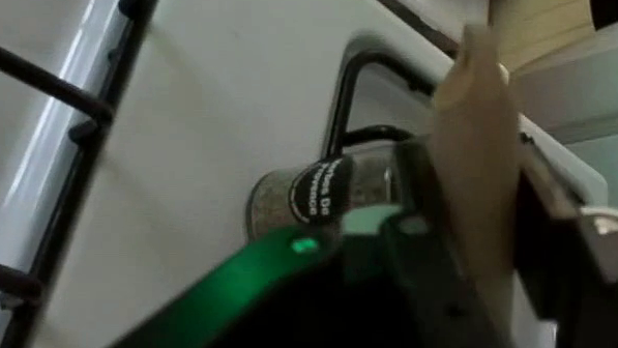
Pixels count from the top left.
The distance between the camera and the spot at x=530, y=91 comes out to 70.0 centimetres.
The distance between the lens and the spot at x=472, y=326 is 9.6 centimetres.
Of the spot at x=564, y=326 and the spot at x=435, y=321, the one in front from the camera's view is the spot at x=435, y=321.
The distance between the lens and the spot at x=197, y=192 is 29.0 centimetres.
